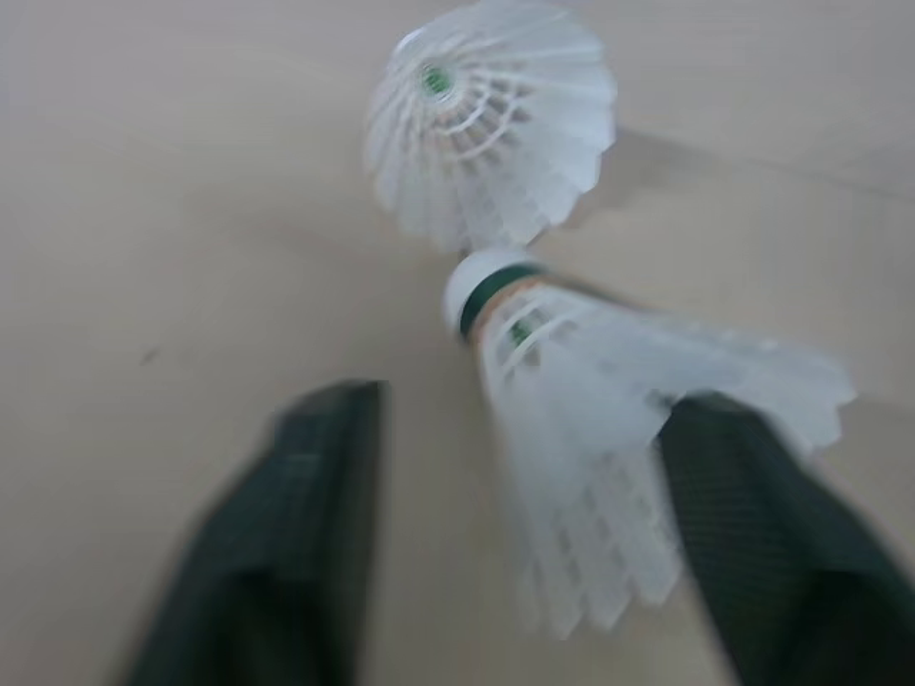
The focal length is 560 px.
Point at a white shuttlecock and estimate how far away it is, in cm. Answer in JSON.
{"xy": [491, 115], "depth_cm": 16.7}
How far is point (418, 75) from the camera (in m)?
0.168
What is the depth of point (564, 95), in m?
0.167
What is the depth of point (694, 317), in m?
0.149
